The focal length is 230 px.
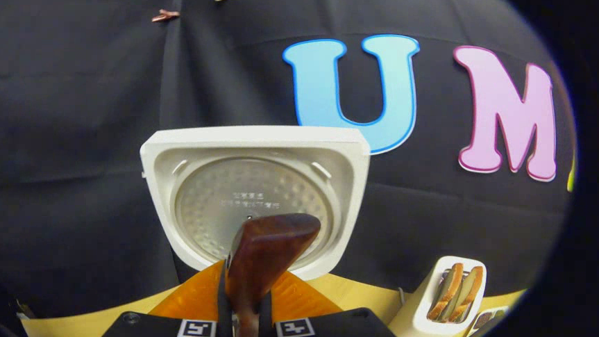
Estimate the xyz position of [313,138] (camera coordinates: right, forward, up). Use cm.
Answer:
(1.3, 19.8, 3.0)

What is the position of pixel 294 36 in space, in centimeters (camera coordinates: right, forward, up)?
(1.0, 46.2, 36.7)

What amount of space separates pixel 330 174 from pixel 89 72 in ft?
2.93

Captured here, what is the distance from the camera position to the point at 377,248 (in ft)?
1.67

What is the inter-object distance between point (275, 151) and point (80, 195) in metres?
0.86

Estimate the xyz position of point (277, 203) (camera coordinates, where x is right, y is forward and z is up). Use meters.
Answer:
(-0.023, 0.237, -0.043)

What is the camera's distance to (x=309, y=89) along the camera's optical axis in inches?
19.47

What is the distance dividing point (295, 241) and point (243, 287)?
37 mm

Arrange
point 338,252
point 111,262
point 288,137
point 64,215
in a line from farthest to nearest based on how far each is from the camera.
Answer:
point 111,262, point 64,215, point 338,252, point 288,137

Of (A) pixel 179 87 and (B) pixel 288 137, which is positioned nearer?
(B) pixel 288 137

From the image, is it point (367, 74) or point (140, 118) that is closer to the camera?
point (367, 74)

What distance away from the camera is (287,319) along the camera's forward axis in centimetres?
7.3

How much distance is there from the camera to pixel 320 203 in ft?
0.77

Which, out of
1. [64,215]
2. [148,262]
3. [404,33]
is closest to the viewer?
[404,33]

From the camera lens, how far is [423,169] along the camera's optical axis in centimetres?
43.1

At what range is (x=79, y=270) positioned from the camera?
47.6 cm

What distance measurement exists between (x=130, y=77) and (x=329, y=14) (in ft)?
2.37

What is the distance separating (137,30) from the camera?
0.53 m

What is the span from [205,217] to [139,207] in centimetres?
74.8

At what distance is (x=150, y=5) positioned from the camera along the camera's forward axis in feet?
1.75

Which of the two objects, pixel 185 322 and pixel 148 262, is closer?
pixel 185 322

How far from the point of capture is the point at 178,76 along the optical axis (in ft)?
2.06

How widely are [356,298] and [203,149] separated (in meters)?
0.48
